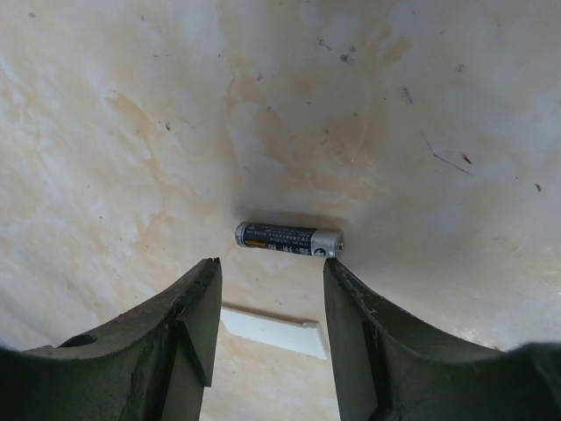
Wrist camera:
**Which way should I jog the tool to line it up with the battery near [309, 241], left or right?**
I'd say right.

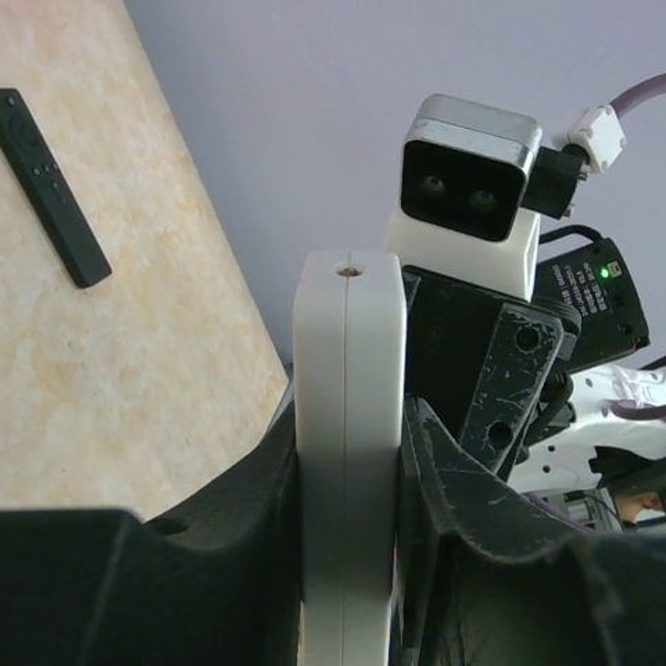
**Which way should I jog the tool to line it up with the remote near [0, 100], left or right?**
I'd say left.

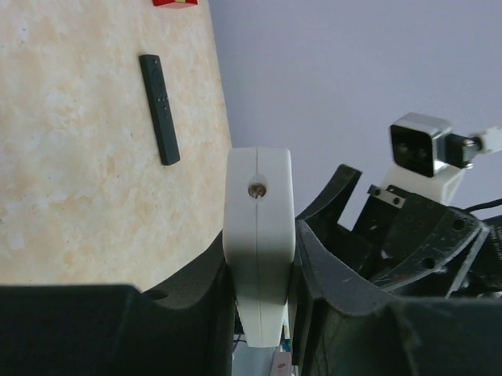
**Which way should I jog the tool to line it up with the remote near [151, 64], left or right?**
I'd say left.

